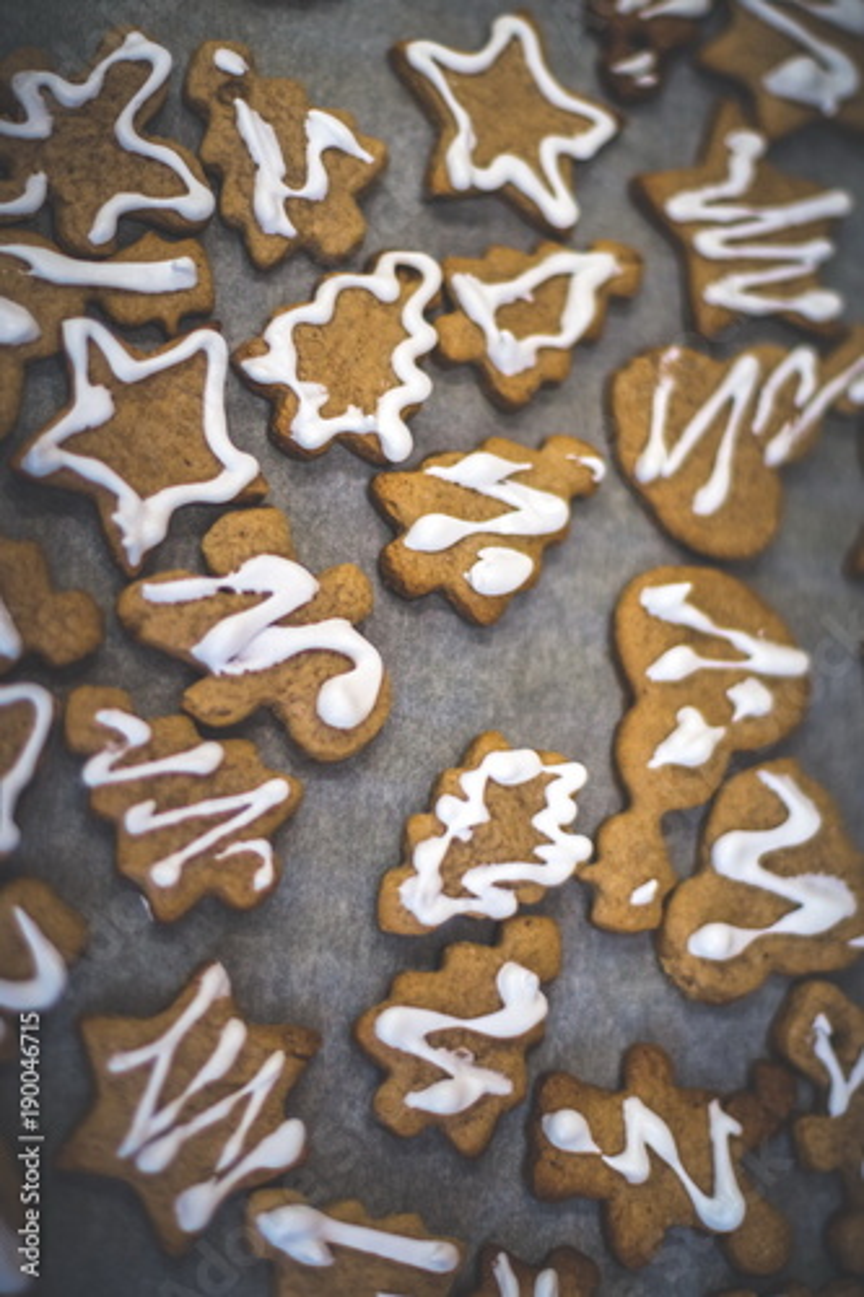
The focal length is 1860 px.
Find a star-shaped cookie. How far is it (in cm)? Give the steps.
Pixel: (512, 133)
Edge pixels: (403, 42), (577, 206)
Size in pixels = √((577 - 403)² + (206 - 42)²) = 239 px
True size ≈ 6.0 cm
Distance from the camera = focal length × true size / size in pixels = 1860 × 6.0 / 239 = 46.7 cm
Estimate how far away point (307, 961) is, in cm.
41.7
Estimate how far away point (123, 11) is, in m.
0.434
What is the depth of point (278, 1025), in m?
0.410
